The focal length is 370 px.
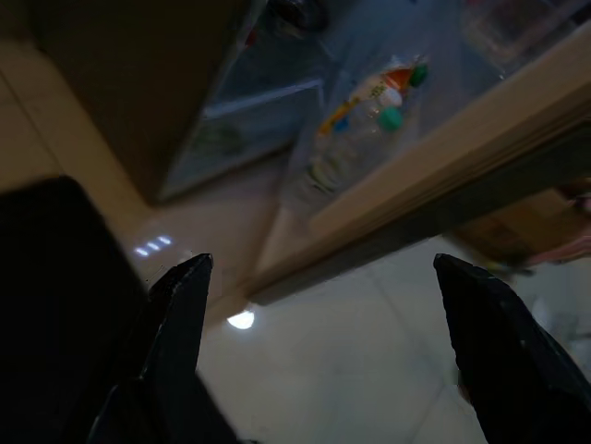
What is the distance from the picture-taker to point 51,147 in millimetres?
807

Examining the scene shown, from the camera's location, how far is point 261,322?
34.08 inches

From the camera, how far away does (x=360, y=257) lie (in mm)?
474

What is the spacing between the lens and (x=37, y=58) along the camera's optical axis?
0.862 metres

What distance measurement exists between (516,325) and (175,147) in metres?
0.652

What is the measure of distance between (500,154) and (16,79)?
1.000 meters

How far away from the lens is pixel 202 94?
0.532 m

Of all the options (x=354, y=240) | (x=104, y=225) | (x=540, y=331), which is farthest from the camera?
(x=104, y=225)

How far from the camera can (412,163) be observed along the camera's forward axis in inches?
14.67

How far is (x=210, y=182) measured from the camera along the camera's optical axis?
92.7cm

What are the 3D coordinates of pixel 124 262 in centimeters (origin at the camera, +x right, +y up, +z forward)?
(-36.3, -8.3, 77.6)

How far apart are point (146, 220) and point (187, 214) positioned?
94 mm

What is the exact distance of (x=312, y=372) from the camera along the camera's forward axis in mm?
879

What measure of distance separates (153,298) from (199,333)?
21 millimetres

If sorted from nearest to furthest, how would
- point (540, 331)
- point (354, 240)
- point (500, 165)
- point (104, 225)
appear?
point (540, 331) < point (500, 165) < point (354, 240) < point (104, 225)

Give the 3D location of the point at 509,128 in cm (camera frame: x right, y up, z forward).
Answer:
(16.2, 7.2, 27.8)

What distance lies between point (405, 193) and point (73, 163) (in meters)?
0.755

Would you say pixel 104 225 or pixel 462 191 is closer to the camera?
pixel 462 191

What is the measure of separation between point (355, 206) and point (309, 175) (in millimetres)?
147

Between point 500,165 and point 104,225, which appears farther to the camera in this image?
point 104,225

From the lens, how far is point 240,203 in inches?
37.31

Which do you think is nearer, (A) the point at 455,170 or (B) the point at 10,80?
(A) the point at 455,170

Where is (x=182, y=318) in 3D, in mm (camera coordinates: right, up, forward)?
(-26, -22, 84)
